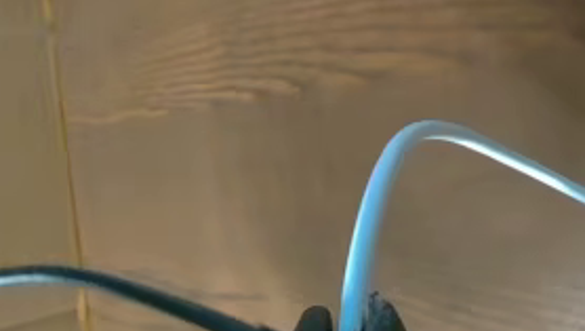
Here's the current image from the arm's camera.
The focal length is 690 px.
the spot at pixel (81, 127) or the spot at pixel (419, 161) nearer to camera
=> The spot at pixel (419, 161).
I want to know how far the spot at pixel (581, 178) is from the spot at pixel (501, 11).
=> Roughly 11.0 centimetres.
Let me know the depth of the spot at pixel (308, 270).
=> Roughly 58.5 centimetres.
